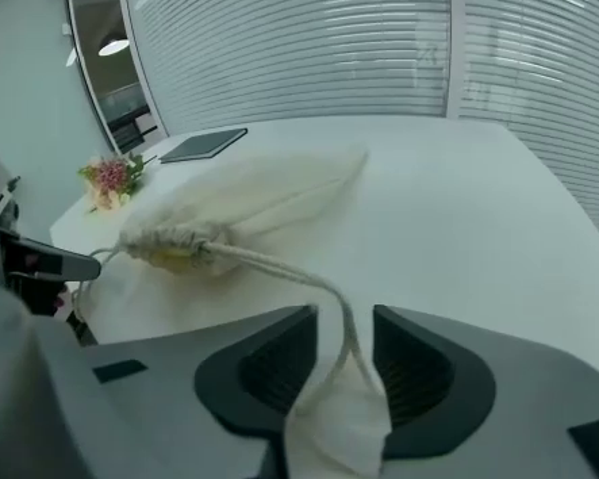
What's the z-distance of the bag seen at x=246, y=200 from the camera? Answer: around 25.9 centimeters
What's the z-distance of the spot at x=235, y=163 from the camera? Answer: around 36.3 centimeters
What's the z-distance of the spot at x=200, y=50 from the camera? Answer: around 47.8 centimeters
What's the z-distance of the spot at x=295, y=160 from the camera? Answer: around 31.3 centimeters
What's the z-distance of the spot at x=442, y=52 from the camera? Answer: around 25.5 centimeters
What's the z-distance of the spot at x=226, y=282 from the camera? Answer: around 18.2 centimeters
